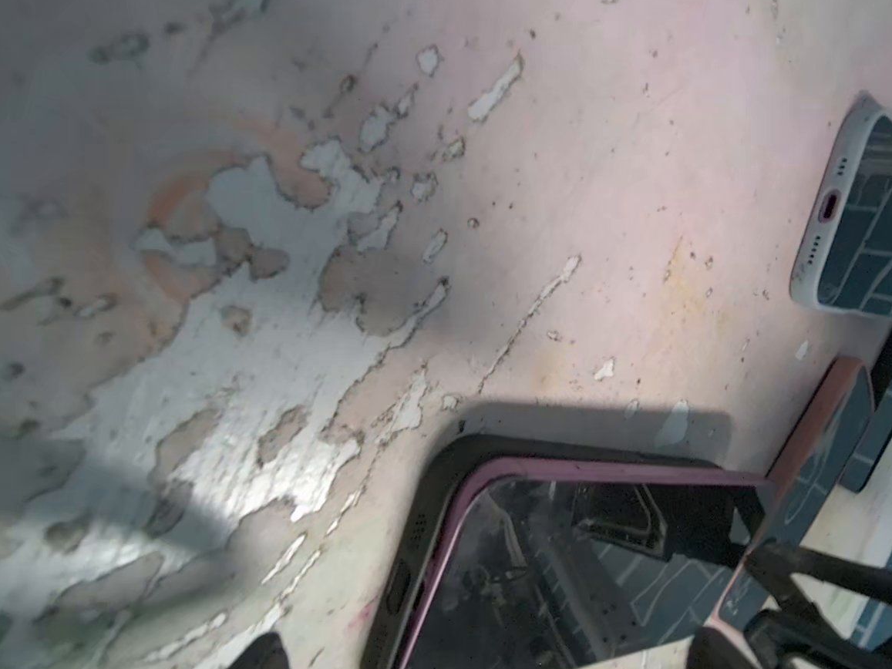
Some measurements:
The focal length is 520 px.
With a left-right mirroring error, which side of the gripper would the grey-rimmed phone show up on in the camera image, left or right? Left
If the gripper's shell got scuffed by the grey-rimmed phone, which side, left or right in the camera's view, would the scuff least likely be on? Left
